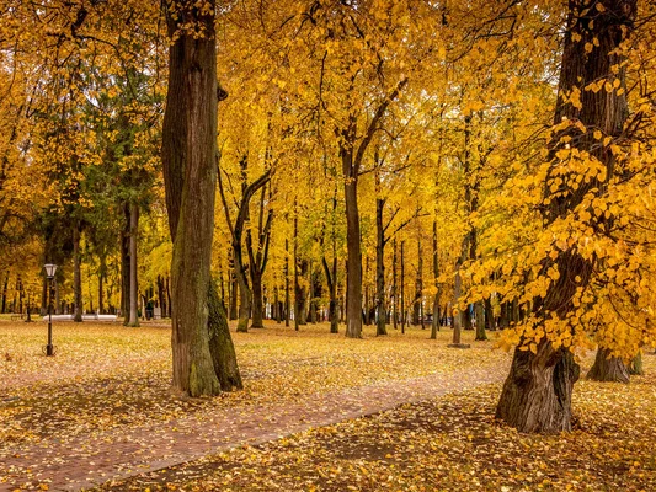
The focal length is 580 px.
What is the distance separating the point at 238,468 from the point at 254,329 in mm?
23198

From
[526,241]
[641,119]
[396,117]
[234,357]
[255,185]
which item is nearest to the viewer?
[641,119]

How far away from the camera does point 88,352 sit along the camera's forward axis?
16057 mm

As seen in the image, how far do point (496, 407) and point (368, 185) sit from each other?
1908cm

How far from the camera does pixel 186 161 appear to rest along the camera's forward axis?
32.4 ft

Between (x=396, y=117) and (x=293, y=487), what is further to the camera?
(x=396, y=117)

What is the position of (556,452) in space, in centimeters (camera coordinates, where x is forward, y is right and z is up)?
(694, 277, -250)

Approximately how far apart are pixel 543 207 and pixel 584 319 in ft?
5.38

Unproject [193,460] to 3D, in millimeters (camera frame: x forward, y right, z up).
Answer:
(6205, -1442, -2309)

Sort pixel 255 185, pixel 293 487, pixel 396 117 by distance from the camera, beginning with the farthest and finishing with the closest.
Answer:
pixel 255 185 → pixel 396 117 → pixel 293 487

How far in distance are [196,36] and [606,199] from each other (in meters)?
6.93

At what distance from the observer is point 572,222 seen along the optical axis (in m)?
5.24

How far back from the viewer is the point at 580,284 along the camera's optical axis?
22.7 feet

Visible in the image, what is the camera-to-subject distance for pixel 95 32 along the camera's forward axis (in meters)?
11.3

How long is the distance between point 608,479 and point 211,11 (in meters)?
8.60

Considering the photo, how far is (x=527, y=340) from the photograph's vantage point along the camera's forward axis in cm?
641

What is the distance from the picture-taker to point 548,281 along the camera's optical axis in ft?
18.9

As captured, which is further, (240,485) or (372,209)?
(372,209)

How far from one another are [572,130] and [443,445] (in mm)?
4264

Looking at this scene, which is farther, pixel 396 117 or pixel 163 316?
pixel 163 316

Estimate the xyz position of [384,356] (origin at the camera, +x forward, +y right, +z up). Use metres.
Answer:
(16.93, 1.67, -3.24)

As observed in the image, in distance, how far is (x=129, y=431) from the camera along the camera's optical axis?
7.48m

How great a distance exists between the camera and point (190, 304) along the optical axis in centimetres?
969
